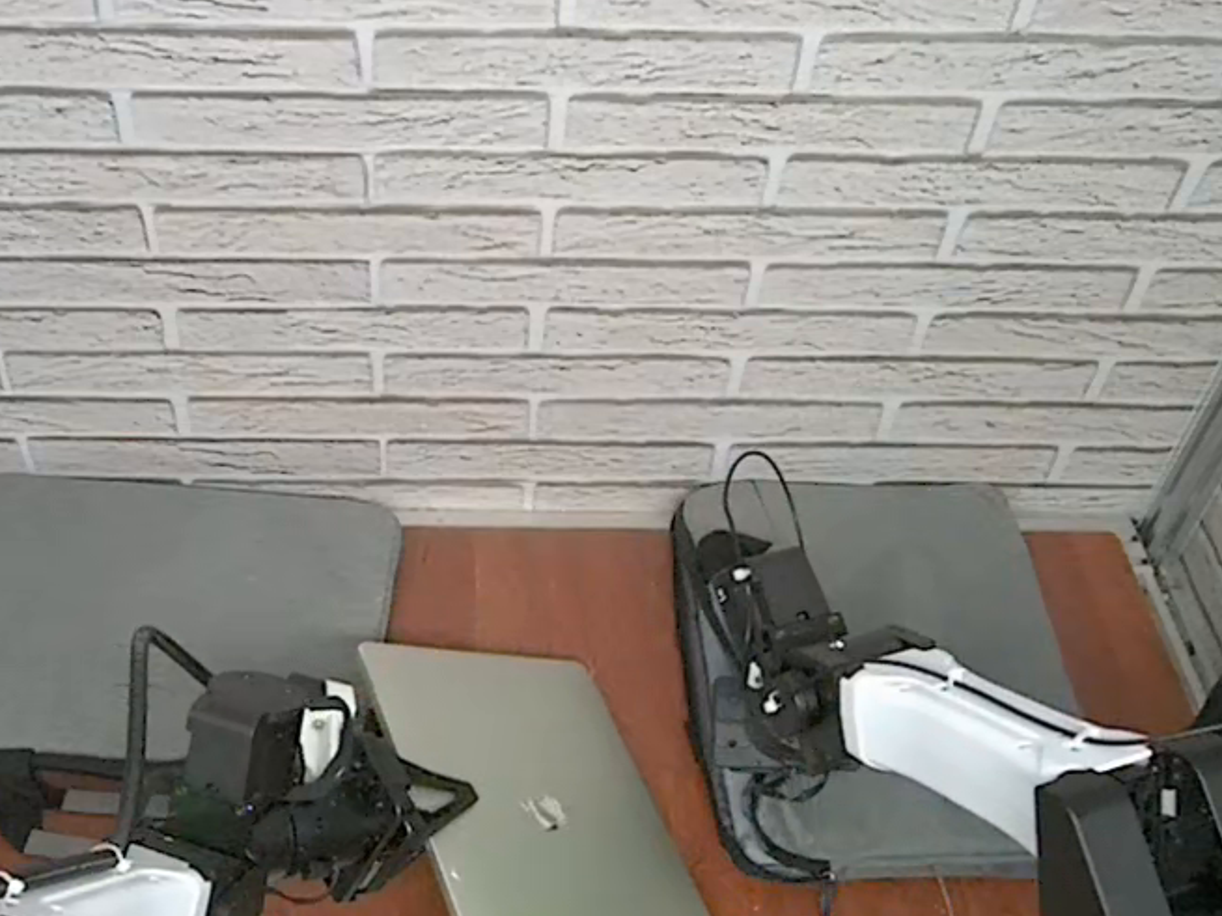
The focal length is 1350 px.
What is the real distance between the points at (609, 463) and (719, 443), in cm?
10.0
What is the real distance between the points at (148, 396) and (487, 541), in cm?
32.3
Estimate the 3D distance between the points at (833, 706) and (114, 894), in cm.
39.8
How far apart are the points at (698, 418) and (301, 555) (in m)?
0.370
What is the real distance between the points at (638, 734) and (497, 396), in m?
0.323
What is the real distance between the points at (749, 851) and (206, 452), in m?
0.593
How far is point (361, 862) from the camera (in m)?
0.846
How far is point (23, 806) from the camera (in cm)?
101.8
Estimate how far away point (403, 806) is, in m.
0.846
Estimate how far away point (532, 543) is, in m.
1.223
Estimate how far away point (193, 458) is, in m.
1.226
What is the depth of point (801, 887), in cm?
98.8
